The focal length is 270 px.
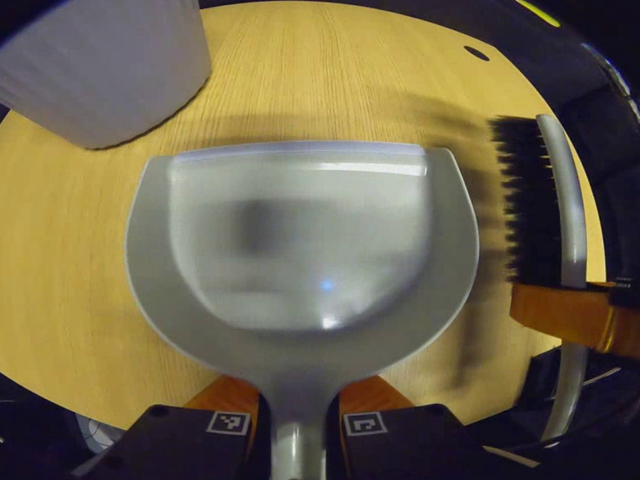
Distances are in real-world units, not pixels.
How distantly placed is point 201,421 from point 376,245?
12.9 centimetres

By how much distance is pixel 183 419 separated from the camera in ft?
0.201

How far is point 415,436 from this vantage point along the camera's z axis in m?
0.059

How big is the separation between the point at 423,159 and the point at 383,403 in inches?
6.00

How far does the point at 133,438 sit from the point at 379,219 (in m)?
0.164

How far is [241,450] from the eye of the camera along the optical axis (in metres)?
0.052

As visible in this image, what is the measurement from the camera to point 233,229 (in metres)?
0.143

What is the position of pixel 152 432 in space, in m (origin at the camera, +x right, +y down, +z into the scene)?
(-0.053, 0.070, 0.051)

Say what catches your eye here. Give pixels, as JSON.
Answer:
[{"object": "small broom", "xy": [556, 206]}, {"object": "dustpan", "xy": [302, 240]}, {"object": "wooden desktop", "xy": [55, 272]}, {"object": "white ribbed garbage bin", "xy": [105, 63]}]

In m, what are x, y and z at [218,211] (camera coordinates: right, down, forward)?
(-0.057, -0.019, 0.143)

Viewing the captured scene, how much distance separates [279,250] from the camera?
0.144 metres

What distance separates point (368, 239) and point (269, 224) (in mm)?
56

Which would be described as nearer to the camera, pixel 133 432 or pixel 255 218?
pixel 133 432

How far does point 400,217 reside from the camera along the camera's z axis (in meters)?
0.151

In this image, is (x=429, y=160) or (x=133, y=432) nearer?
(x=133, y=432)

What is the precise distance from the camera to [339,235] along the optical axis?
14.7 cm

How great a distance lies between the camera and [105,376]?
12.4 cm
